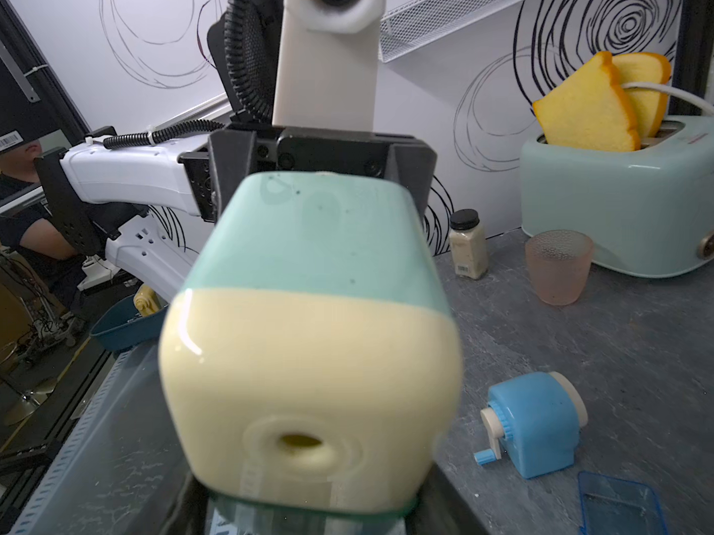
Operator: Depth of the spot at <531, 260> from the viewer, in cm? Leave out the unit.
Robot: 50.7
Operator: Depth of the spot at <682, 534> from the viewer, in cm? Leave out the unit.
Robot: 31.4
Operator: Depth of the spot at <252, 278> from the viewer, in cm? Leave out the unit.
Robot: 5.5
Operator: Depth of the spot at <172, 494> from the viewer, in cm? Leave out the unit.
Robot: 6.8
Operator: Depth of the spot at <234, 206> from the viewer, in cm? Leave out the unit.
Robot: 7.1
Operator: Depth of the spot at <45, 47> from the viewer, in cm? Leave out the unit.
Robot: 49.7
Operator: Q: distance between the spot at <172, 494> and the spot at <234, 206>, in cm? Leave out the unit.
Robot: 6.0
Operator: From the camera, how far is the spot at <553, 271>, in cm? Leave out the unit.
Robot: 49.0
